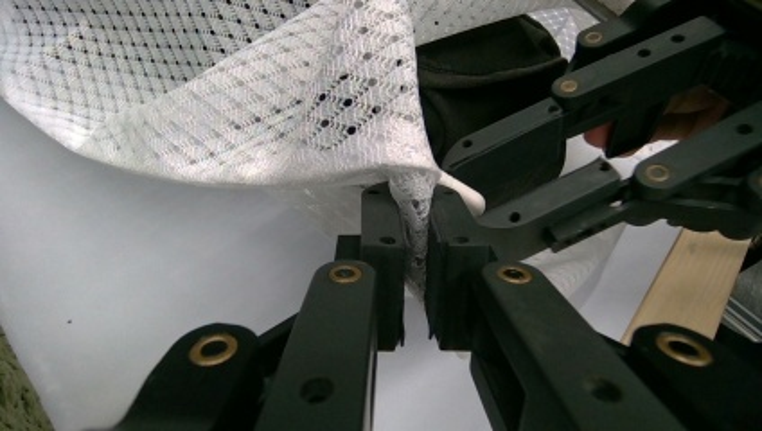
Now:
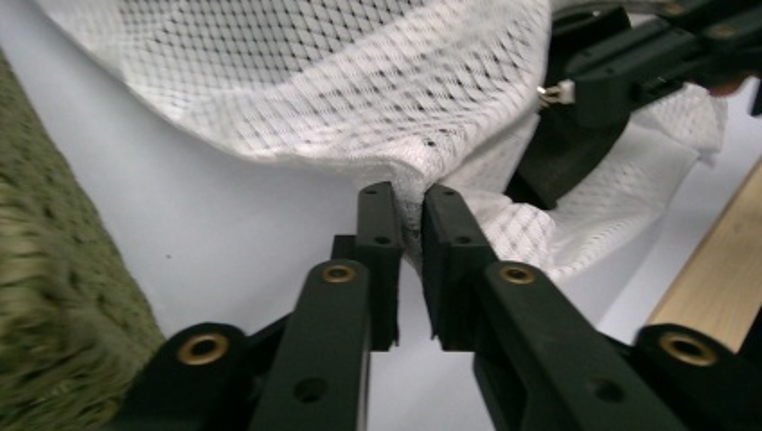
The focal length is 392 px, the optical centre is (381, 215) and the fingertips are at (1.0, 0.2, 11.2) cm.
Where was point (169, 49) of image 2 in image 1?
[71, 67]
